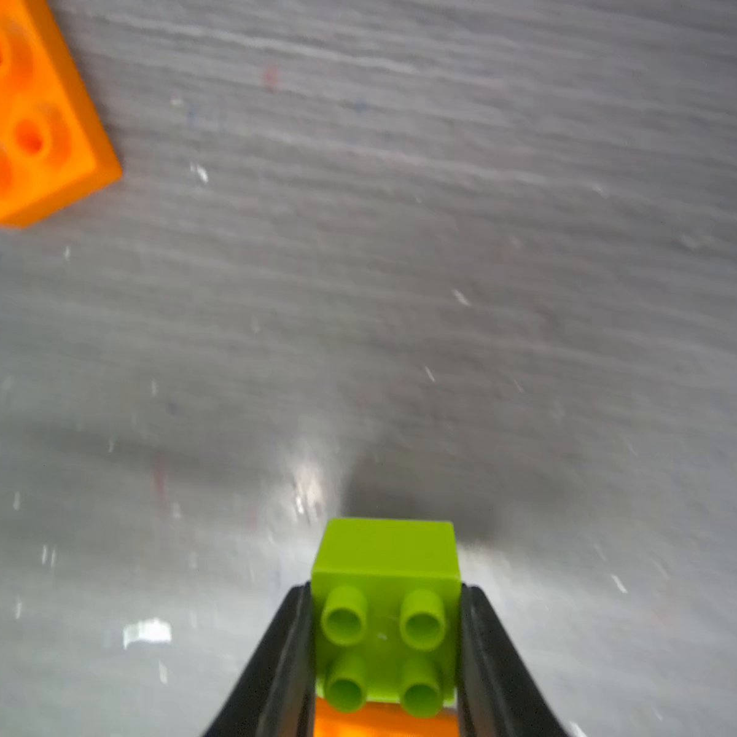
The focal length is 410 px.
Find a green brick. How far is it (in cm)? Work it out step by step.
Position in the image: (388, 566)
Endpoints: (316, 614), (458, 620)
Apparent span = √((458 - 316)² + (620 - 614)²) = 142 px
Physical span ≈ 2.8 cm
Depth = focal length · physical span / apparent span = 410 · 2.8 / 142 = 8.1 cm
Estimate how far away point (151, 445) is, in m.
0.12
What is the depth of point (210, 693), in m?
0.13
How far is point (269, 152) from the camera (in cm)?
9.7
